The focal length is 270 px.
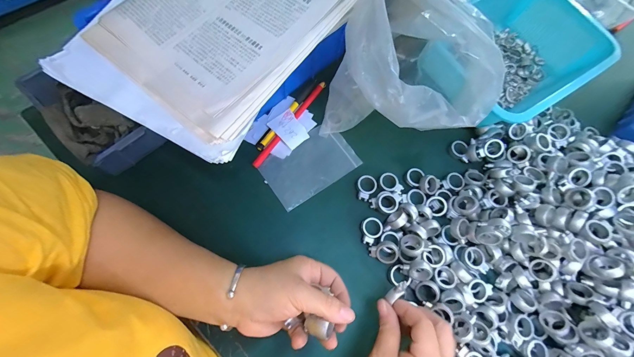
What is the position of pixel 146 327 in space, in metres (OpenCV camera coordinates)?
(-0.130, 0.113, 0.203)

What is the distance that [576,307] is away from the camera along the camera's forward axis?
312mm

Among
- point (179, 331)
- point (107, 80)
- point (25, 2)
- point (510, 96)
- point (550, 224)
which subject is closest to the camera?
point (179, 331)

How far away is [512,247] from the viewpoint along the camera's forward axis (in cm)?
32.4

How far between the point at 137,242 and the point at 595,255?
0.50 metres

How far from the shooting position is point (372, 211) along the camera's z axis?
1.147ft

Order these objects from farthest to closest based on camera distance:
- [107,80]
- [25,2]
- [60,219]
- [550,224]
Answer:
[25,2] > [550,224] > [107,80] > [60,219]

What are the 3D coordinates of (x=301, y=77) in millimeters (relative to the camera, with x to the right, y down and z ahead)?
(-22, -145, 383)

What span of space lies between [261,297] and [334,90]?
0.28m

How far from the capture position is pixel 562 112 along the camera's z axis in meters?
0.42

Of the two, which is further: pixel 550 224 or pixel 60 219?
pixel 550 224

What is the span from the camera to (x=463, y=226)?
0.34 metres

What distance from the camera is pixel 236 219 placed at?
0.33 metres

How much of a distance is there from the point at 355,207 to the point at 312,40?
0.20 meters

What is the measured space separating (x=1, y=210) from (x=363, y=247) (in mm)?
307

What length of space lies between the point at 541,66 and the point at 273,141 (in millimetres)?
469

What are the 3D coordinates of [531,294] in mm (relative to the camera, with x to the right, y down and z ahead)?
(256, 139, 320)

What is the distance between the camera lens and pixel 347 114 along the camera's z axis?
1.236 ft

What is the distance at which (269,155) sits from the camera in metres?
0.36

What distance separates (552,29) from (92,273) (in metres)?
0.71

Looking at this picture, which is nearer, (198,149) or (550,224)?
(198,149)

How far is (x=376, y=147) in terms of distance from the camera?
1.272 ft

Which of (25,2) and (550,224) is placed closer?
(550,224)
